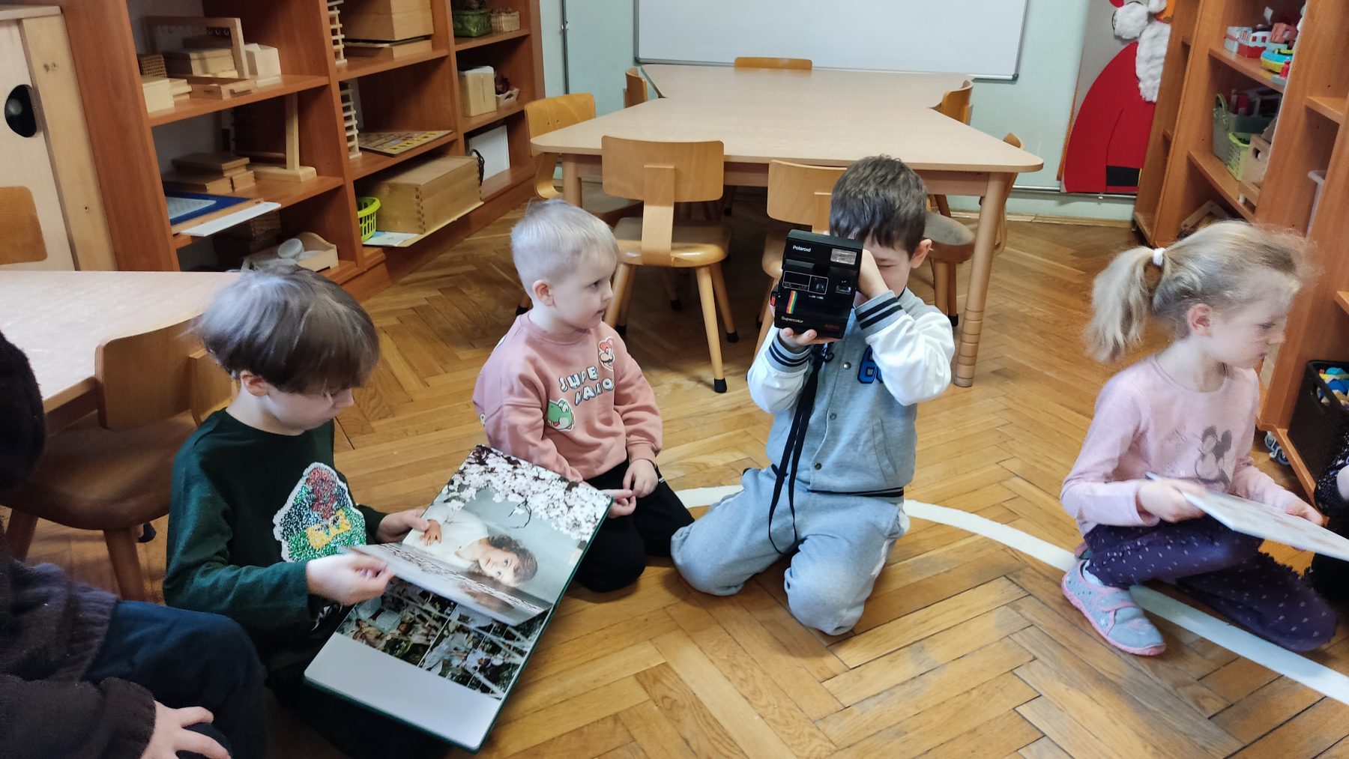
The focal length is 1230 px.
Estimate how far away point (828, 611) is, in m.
1.80
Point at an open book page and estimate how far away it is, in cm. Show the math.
Position in the image: (501, 538)
Opposite edges: (352, 549), (608, 503)
Size in the image = sqrt((608 - 352)^2 + (549 - 503)^2) = 260 px
Real size: about 36.4 cm
Depth = focal length * real size / size in the image = 1230 * 36.4 / 260 = 172.2 cm
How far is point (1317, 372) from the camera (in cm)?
220.6
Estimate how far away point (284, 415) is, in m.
1.48
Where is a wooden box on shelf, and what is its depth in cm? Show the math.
Position in the image: (425, 193)
Opposite edges: (379, 209), (477, 175)
Size in the image = sqrt((477 - 379)^2 + (209 - 175)^2) = 104 px
Real size: about 28.8 cm
Depth = focal length * real size / size in the image = 1230 * 28.8 / 104 = 340.6 cm
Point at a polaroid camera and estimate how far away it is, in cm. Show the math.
Position in the image: (816, 283)
Opposite edges: (804, 330), (829, 236)
Size in the image = sqrt((829 - 804)^2 + (330 - 236)^2) = 97 px
Real size: about 13.1 cm
Depth = focal length * real size / size in the image = 1230 * 13.1 / 97 = 166.1 cm
